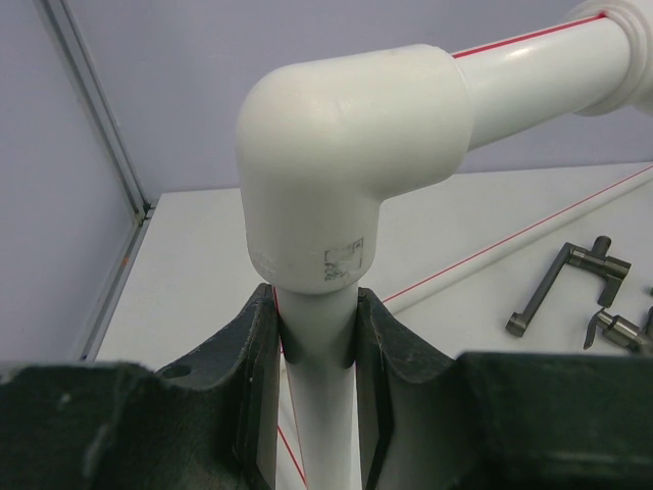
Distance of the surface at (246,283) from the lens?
56.0 cm.
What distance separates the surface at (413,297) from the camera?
52.3 cm.
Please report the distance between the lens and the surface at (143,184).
71.5 cm.
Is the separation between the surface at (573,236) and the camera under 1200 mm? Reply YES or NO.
YES.
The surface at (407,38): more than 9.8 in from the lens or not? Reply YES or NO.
YES.
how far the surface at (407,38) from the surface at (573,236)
39.1 cm.
